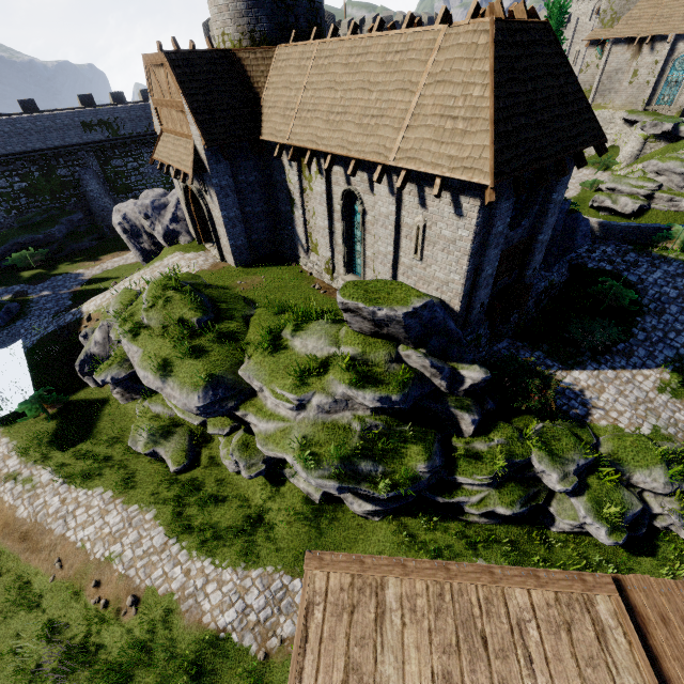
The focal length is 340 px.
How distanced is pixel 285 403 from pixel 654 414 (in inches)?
536

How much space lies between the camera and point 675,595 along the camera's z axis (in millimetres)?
5613

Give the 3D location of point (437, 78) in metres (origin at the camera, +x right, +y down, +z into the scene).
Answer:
(2.72, -7.50, 9.74)

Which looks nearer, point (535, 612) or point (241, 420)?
point (535, 612)

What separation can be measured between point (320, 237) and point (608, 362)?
13645 mm

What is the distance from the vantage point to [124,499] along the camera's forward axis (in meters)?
13.0

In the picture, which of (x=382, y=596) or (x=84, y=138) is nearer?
(x=382, y=596)

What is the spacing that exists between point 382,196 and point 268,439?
9.26 meters

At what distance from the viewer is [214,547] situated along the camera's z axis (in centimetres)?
1153

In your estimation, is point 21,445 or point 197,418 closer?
point 197,418

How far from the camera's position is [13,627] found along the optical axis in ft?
36.3

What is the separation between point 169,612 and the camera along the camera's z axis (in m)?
10.4

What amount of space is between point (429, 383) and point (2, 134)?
138 ft

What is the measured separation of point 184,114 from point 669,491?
23257 mm

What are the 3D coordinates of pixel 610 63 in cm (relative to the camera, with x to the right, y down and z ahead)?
(2650, -2745, 3372)

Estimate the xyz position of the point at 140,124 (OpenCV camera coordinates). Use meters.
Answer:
(-20.82, -22.48, 35.34)

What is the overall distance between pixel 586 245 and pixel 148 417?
2401cm

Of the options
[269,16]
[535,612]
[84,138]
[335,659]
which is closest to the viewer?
[335,659]

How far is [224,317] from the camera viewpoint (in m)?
13.7

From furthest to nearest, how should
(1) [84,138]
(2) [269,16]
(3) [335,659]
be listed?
1. (1) [84,138]
2. (2) [269,16]
3. (3) [335,659]

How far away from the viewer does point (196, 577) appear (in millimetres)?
10891

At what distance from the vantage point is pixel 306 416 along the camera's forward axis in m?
11.0

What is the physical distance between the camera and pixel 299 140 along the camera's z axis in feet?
45.3
